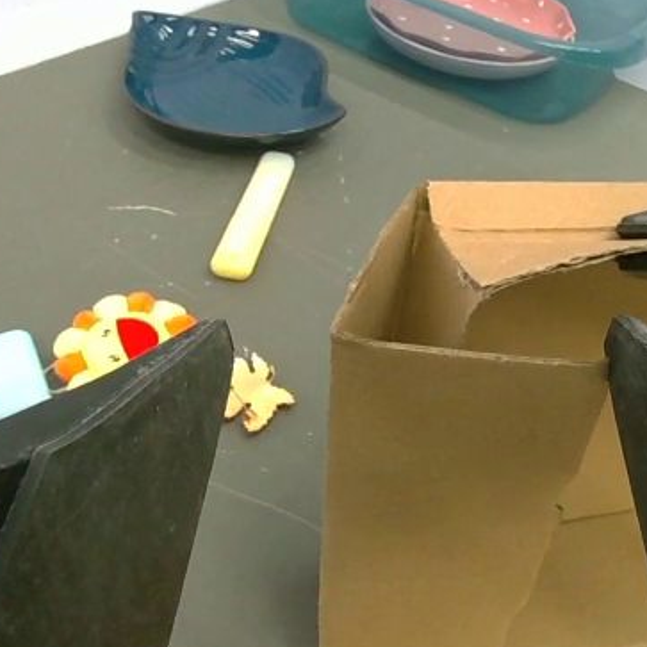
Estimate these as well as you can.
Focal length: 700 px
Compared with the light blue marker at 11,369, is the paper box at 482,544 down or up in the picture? Down.
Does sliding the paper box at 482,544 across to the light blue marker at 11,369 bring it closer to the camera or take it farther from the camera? Farther.
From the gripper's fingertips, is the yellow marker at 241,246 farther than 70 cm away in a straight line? Nope.
